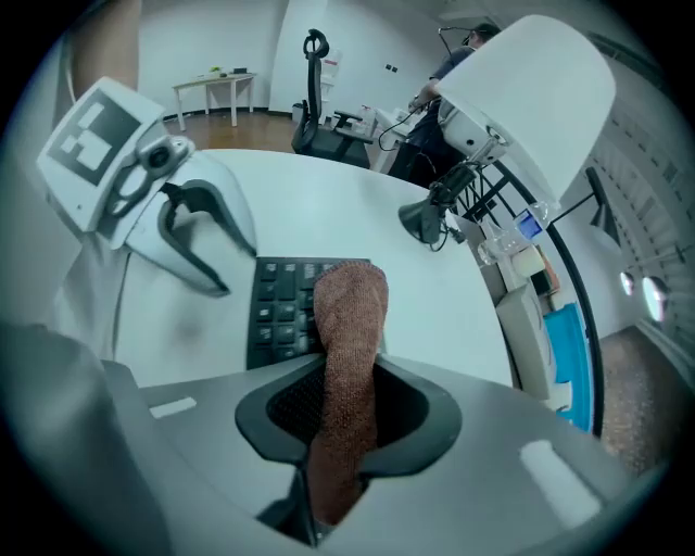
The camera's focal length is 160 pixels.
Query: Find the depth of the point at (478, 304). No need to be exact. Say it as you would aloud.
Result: two hundred fifty-seven millimetres
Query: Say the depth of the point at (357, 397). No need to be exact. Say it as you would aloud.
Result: seventy-four millimetres
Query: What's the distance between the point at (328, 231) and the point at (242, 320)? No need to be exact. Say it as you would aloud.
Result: one hundred fifty-two millimetres
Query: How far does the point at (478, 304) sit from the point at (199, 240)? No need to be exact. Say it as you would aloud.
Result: four hundred forty-six millimetres
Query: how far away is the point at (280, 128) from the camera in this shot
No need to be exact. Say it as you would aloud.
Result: one thousand eight hundred ninety-five millimetres
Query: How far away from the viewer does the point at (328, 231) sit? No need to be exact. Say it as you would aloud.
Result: two hundred twenty-one millimetres
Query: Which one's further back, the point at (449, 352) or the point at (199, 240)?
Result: the point at (449, 352)
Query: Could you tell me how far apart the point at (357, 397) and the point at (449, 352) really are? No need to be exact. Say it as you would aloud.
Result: one hundred eighty-three millimetres
